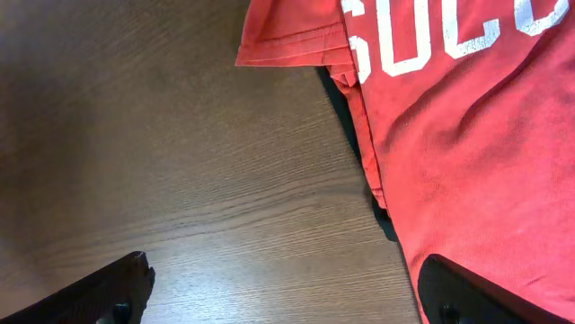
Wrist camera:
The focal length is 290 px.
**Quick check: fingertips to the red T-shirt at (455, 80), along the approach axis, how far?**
The approach depth from the fingertips to the red T-shirt is about 10.2 centimetres.

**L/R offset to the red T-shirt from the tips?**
In the left-right direction, the red T-shirt is displaced from the claw by 9.9 centimetres right.

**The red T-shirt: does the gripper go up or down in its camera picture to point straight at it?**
Per the wrist feed, pointing the jaws at the red T-shirt needs a move up.

